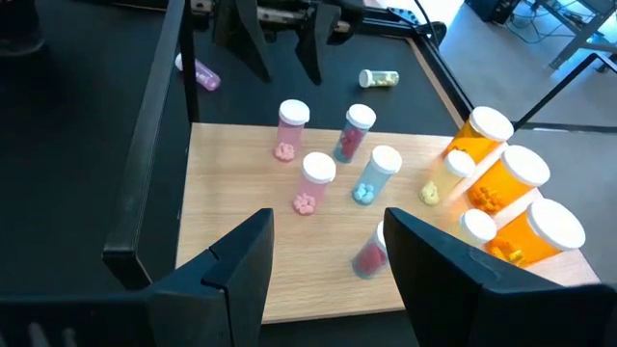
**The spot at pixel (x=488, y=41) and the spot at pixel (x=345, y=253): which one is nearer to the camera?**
spot at pixel (x=345, y=253)

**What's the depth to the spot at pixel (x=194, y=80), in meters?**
0.29

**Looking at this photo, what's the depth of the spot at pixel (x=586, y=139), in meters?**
1.91

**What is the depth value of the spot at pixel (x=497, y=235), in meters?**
0.29

